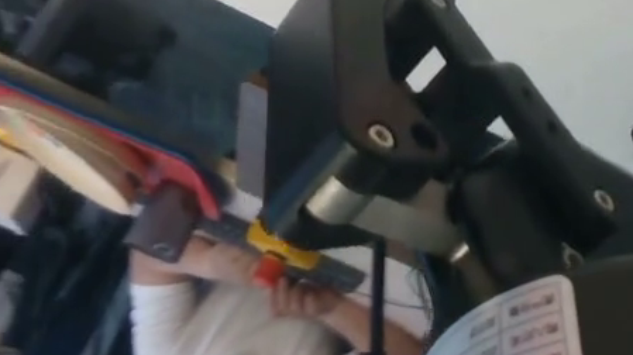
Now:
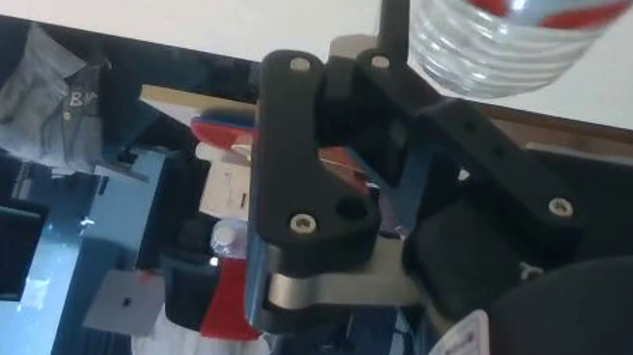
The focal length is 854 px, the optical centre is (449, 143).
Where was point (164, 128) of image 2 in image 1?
out of view
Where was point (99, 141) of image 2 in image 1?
out of view
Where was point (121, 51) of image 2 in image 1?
out of view
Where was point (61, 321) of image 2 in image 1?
out of view
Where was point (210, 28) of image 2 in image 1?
out of view
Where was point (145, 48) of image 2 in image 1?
out of view
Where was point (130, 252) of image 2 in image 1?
out of view
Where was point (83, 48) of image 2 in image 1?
out of view
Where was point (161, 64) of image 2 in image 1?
out of view
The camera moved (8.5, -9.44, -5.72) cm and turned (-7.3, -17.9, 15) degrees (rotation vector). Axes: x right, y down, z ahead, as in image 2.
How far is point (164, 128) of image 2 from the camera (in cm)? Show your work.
In image 1: out of view, so can't triangulate
Estimated depth ≈ 271.7 cm
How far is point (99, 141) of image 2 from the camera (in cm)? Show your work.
In image 1: out of view, so can't triangulate
Estimated depth ≈ 206.6 cm
